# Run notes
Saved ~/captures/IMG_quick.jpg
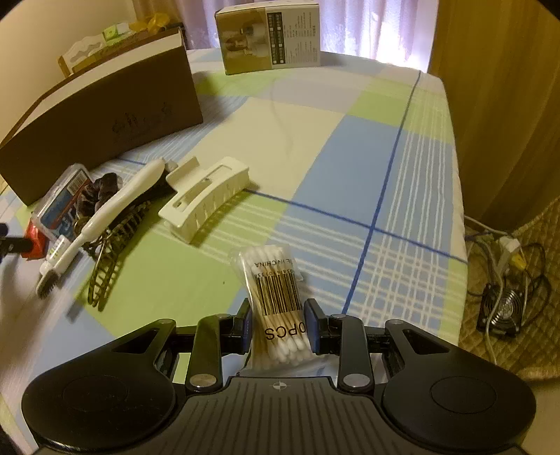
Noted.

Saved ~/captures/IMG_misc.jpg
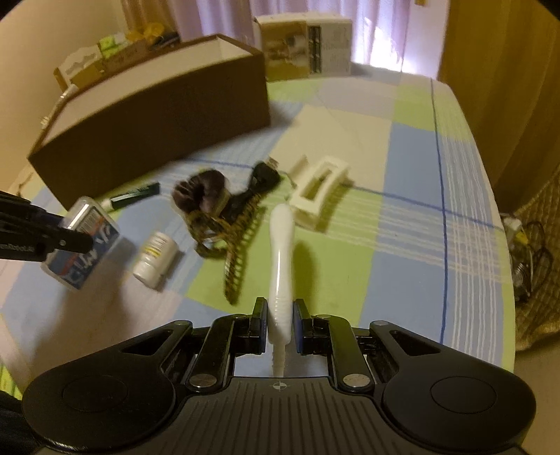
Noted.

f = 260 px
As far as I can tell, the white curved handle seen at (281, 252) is 146 mm from the camera.
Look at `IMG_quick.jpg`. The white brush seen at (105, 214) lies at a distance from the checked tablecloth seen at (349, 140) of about 267 mm.
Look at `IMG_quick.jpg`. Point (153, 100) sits 271 mm from the camera.
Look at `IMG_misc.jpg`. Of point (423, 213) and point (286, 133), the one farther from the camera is point (286, 133).
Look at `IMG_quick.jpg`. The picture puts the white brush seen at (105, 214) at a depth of 194 mm.
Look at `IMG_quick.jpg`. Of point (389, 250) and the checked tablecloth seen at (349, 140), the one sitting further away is the checked tablecloth seen at (349, 140).
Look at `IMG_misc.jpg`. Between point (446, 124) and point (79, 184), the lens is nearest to point (79, 184).
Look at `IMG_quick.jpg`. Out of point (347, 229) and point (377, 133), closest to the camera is point (347, 229).
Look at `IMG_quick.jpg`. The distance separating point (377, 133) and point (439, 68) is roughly 339 mm.
